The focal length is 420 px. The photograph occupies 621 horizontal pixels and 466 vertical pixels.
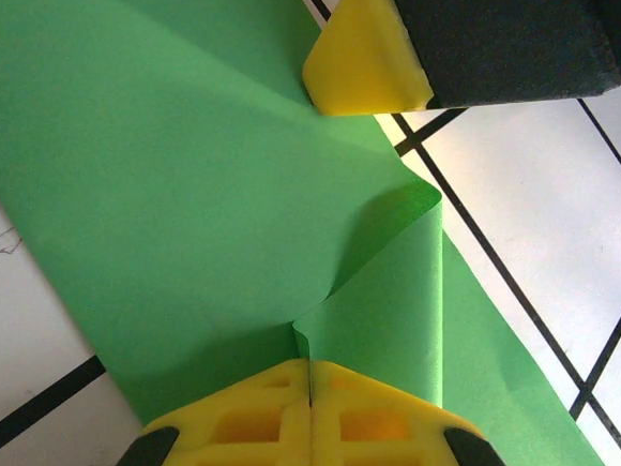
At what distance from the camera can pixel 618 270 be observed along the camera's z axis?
167 mm

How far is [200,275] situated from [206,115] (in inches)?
1.62

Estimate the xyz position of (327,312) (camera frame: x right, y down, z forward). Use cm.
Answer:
(0.4, 1.9, 10.4)

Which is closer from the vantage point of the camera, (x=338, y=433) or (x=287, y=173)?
(x=338, y=433)

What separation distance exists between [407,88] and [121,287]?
0.075 meters

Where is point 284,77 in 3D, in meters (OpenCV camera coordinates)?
(-0.008, -0.044, 0.120)

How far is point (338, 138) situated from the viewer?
0.122 metres

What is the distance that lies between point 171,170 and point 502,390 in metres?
0.110

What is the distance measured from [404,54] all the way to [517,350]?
95 mm

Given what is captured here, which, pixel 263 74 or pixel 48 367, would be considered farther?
pixel 263 74

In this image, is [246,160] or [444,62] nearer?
[444,62]

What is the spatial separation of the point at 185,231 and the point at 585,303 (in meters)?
0.141

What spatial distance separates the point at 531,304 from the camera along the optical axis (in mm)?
141

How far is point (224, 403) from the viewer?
7.2 centimetres

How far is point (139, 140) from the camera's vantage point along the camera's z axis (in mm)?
98

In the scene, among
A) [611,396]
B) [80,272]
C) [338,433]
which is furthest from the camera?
[611,396]

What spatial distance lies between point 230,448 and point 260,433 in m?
0.014

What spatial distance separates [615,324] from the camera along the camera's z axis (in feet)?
0.517

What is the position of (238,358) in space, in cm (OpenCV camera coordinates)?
(-1.6, 2.8, 9.4)

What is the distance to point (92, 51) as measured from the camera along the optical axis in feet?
0.321

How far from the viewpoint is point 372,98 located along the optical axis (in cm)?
10.2

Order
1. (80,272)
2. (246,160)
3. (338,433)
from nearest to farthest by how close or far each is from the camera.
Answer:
(338,433) → (80,272) → (246,160)

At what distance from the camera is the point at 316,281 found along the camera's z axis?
0.107 meters
